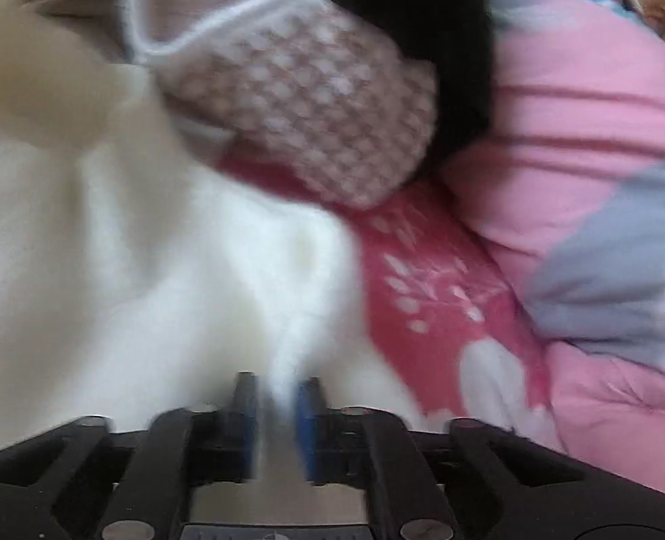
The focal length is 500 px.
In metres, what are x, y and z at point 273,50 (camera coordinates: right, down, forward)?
(-0.025, -0.100, 0.213)

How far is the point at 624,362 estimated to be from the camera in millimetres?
319

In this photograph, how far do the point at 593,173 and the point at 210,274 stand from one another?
0.890ft

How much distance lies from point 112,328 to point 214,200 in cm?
7.6

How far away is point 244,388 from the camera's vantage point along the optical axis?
125mm

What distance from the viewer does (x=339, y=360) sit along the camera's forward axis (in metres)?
0.179

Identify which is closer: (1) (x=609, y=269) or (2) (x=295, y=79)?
(2) (x=295, y=79)

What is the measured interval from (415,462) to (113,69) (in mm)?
184

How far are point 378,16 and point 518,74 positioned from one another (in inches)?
6.12

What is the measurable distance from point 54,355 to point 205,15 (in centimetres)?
15.5

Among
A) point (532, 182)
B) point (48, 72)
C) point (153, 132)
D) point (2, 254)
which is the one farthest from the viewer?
point (532, 182)

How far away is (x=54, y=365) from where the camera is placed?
0.127m

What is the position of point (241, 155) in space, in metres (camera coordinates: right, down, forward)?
(-0.048, -0.061, 0.262)

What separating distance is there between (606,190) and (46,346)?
33.2 cm

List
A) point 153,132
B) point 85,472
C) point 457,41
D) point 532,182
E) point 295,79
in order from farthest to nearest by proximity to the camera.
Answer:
point 532,182 > point 457,41 > point 295,79 > point 153,132 > point 85,472

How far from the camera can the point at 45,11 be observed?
0.184 metres

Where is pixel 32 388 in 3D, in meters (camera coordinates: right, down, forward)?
(-0.082, 0.033, 0.118)

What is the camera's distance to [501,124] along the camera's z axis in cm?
34.7

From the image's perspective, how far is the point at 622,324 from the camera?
309mm

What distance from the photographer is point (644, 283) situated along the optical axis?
0.929 ft

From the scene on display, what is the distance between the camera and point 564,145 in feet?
1.061

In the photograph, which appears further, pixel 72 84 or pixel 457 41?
pixel 457 41

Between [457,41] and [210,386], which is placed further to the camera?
[457,41]
